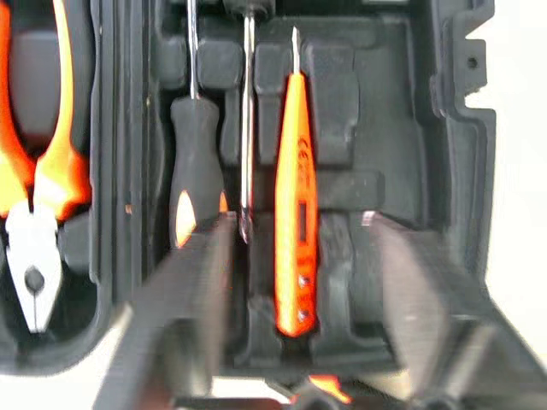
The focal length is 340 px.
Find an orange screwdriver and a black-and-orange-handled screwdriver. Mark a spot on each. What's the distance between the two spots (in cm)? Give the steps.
Orange screwdriver: pixel (295, 183), depth ≈ 13.4 cm
Black-and-orange-handled screwdriver: pixel (198, 200), depth ≈ 13.3 cm
Offset across the image ≈ 3.8 cm
Depth offset = 13.4 - 13.3 = 0.1 cm
Total distance = sqrt(offset across the image^2 + depth offset^2) = sqrt(3.8^2 + 0.1^2) = 3.8 cm
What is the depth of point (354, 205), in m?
0.15
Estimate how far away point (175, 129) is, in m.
0.14
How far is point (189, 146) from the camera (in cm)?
13.5
